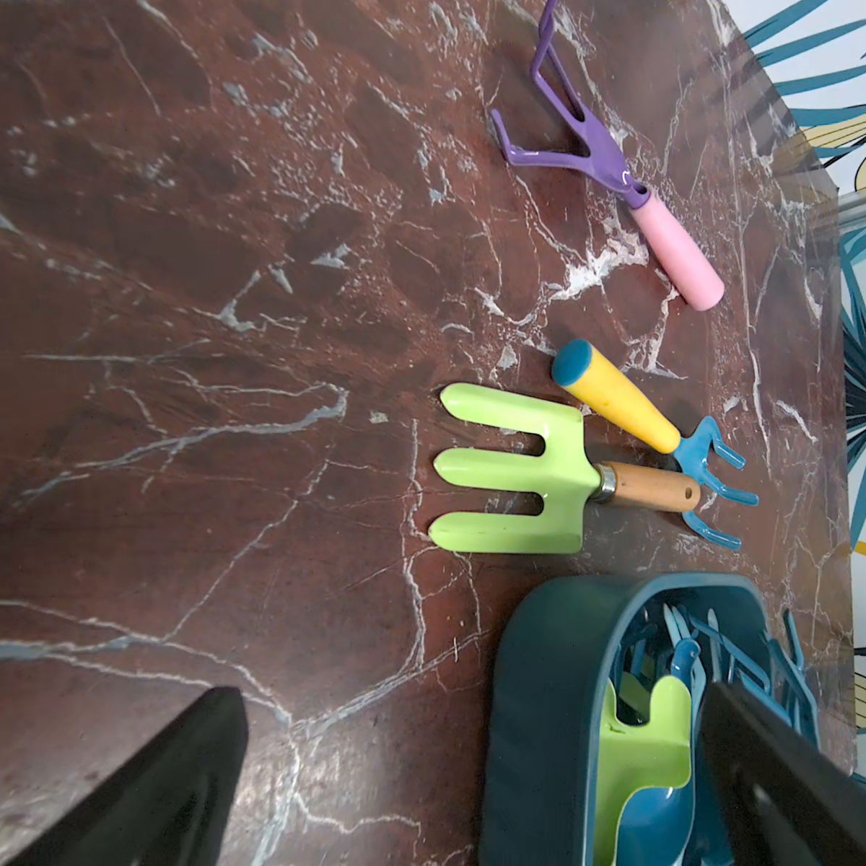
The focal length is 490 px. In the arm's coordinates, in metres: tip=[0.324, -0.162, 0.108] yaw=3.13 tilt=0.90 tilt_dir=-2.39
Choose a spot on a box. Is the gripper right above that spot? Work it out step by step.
Box: at (539, 675)
Where the gripper would land: (287, 614)
Gap right in the picture ~ 0.082 m
Gap up in the picture ~ -0.028 m
Picture right, in the arm's axes = (cos(yaw), sin(yaw)) = (cos(3.13), sin(3.13)) = (-1.000, 0.012)
Picture up, in the arm's axes = (-sin(yaw), cos(yaw)) = (-0.012, -1.000)
Move = gap right * picture right + gap up * picture up = 0.082 * (-1.000, 0.012) + (-0.028) * (-0.012, -1.000) = (-0.082, 0.029) m
New position = tip + move = (0.324, -0.162) + (-0.082, 0.029) = (0.242, -0.133) m
Distance to move = sqrt((-0.082)**2 + 0.029**2) = 0.087 m
Lined up (within 0.02 m)? 0.087 >= 0.02, so no
